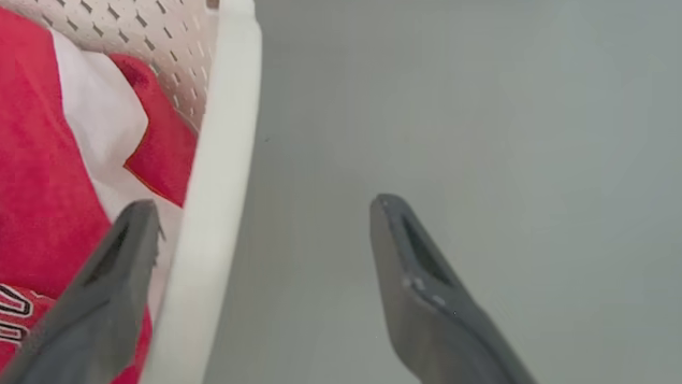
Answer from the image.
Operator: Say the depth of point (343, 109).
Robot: 0.275 metres
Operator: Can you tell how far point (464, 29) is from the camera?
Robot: 0.292 metres
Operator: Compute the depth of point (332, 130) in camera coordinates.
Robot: 0.272 metres
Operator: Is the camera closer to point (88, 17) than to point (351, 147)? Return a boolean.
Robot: true
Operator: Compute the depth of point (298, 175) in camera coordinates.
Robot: 0.264 metres
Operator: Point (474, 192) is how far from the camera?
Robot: 0.269 metres
